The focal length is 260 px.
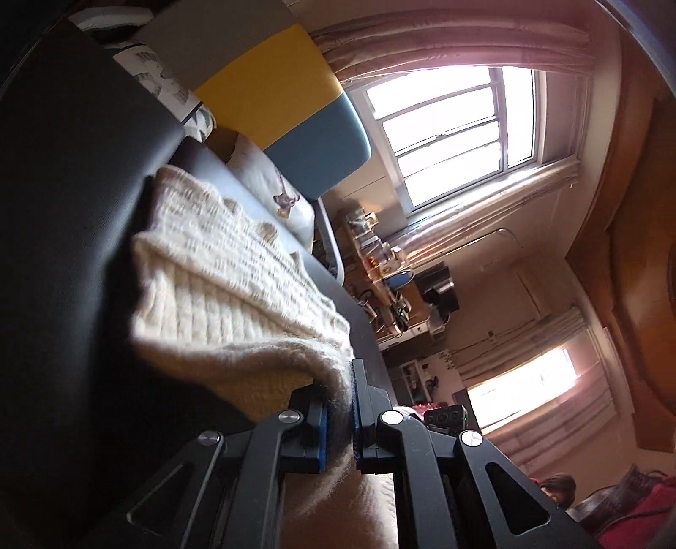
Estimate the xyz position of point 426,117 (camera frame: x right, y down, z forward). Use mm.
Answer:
(543, -1088, 1246)

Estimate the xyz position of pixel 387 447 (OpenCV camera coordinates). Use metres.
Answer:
(0.016, 0.050, 0.073)

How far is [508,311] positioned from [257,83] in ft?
10.974

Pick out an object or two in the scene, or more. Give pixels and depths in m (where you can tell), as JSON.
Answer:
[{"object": "cream knitted sweater", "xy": [237, 291]}, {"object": "coloured headboard", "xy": [270, 88], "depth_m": 0.686}, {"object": "pillow", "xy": [270, 186], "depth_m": 0.822}]

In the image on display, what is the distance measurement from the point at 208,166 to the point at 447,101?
1.536 m

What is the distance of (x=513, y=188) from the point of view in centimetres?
154.0

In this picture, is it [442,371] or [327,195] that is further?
[442,371]

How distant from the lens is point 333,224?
5.554 feet

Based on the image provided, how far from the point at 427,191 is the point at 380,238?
53.5 centimetres

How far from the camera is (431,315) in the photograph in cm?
259.4

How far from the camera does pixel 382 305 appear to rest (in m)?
1.819

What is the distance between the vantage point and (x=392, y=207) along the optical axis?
176.2cm

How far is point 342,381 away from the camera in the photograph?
0.327ft

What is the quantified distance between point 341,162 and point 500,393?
2.936 meters

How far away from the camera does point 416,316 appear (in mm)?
2403

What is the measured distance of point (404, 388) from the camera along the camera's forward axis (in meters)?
2.776

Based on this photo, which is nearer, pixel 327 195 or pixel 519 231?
pixel 327 195

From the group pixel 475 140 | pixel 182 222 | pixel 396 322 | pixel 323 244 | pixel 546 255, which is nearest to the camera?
pixel 182 222
